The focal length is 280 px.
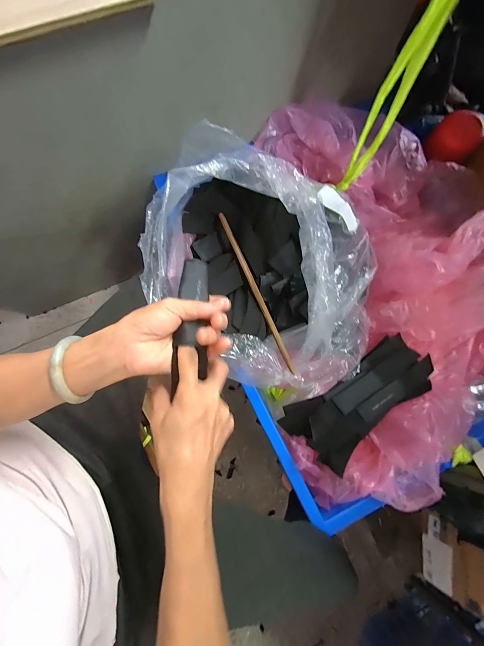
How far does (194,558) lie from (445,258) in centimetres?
59.7

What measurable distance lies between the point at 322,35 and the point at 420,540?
1.162 metres

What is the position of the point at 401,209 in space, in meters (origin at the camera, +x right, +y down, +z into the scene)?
(0.380, -0.272, 0.660)

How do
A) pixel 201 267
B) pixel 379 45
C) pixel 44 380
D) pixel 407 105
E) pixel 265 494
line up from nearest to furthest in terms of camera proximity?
pixel 44 380 < pixel 201 267 < pixel 379 45 < pixel 407 105 < pixel 265 494

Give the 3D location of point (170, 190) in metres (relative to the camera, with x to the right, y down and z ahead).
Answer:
(-0.120, -0.220, 0.460)

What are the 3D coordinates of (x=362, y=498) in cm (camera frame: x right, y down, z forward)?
(21.8, 31.6, 49.8)

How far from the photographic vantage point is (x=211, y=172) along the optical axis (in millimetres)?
463

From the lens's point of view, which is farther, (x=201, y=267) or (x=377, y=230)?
(x=377, y=230)

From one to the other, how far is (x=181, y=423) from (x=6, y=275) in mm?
766

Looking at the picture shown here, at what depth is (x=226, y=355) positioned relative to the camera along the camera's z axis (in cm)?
46.0

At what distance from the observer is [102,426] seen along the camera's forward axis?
433mm

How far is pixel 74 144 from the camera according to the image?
551 millimetres

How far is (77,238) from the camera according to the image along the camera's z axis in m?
0.745

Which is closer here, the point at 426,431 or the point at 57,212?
the point at 426,431

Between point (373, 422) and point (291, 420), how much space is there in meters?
0.156

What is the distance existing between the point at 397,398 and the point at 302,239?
36.1 centimetres

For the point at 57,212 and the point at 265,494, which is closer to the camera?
the point at 57,212

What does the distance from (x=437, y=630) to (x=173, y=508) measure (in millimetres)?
981

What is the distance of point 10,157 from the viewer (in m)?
0.512

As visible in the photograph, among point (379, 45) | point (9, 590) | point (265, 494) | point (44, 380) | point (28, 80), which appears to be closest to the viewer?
point (9, 590)

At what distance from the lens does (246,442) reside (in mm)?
929

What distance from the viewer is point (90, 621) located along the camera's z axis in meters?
0.297

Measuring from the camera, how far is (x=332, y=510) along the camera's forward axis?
0.514 metres
